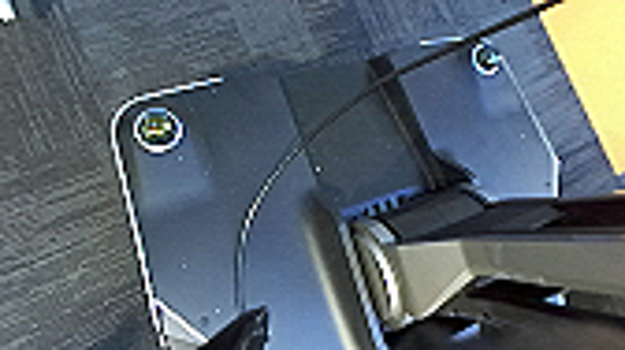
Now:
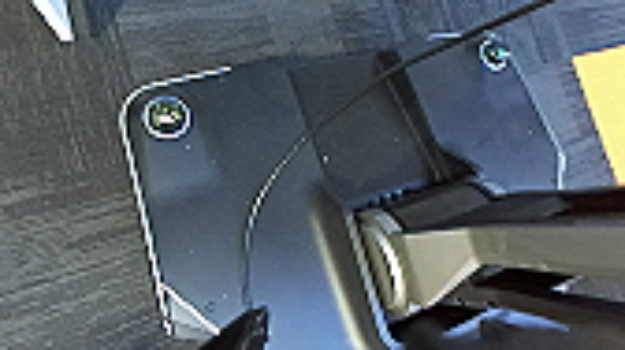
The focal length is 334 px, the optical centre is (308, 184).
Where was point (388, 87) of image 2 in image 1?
[381, 94]
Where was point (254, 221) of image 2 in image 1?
[247, 235]
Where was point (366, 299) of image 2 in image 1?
[362, 313]
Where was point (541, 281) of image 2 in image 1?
[533, 292]
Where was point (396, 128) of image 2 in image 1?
[389, 135]
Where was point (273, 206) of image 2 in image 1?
[266, 218]
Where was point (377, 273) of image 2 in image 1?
[373, 287]
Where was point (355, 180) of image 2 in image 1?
[348, 189]
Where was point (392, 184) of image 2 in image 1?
[386, 191]
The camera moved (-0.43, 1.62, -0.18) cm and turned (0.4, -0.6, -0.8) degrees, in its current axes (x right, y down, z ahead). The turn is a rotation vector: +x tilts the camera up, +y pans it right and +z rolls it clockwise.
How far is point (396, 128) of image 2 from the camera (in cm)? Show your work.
Same point in image 1: (389, 135)
Lens distortion: small
Corrected for the turn = (389, 135) rotated by (-0.4, 0.6, 0.8) degrees = (393, 138)
Parallax in y = 138 − 128 = 10 px
Pixels from centre = 138 − 184 = -46 px
Depth = (focal length × move down − pixels from centre × move ahead) ÷ parallax = (334 × 1.62 − (-46) × (-0.18)) ÷ 10 = (541.08 − 8.28) ÷ 10 = 532.8 ÷ 10 = 53.3 cm
